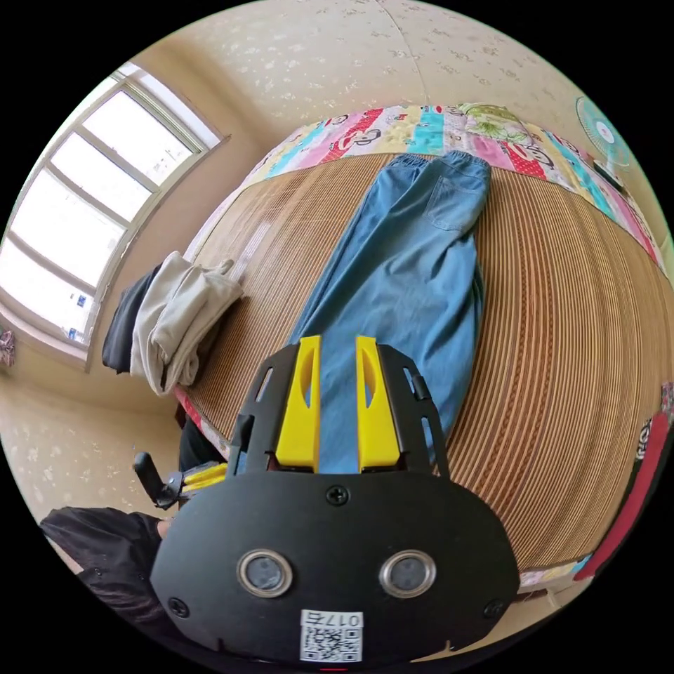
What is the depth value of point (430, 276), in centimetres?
Approximately 25.0 cm

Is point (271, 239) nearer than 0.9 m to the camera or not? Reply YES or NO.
YES

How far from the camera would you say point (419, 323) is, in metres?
Approximately 0.243 m

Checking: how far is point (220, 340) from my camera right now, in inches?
Approximately 15.4 in

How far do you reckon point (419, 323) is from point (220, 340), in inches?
Approximately 15.5 in

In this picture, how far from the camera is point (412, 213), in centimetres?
Approximately 28.2 cm

